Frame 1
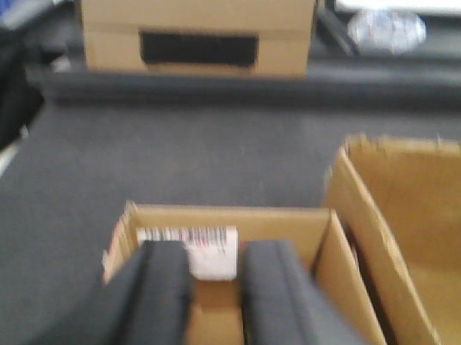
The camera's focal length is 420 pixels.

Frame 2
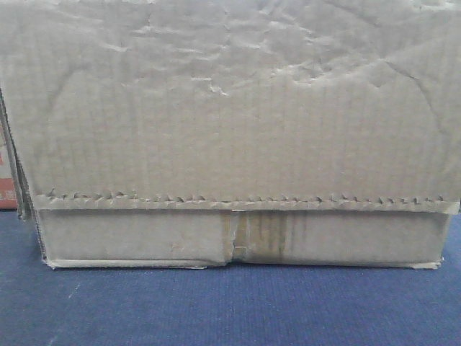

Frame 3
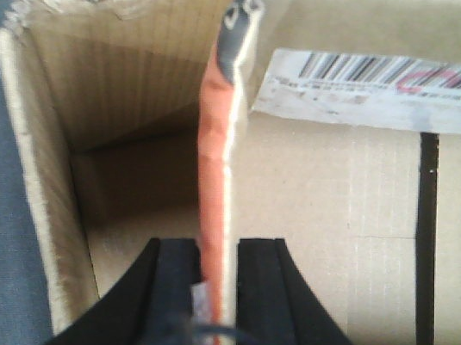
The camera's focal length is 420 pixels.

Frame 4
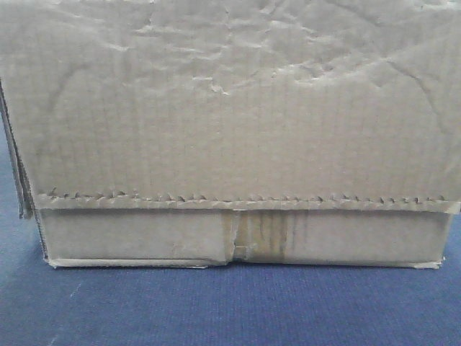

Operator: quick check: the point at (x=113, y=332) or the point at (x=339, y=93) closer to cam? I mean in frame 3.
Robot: the point at (x=113, y=332)
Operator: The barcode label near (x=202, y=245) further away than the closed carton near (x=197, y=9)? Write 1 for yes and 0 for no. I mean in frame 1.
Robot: 0
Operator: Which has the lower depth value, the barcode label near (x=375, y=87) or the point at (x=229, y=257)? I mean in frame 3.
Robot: the point at (x=229, y=257)
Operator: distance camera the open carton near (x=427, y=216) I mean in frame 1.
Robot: about 54.3 cm
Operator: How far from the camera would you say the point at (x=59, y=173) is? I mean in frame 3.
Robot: about 17.7 cm
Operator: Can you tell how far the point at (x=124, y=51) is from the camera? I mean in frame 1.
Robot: about 87.1 cm
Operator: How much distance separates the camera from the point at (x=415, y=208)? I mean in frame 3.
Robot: about 27.2 cm
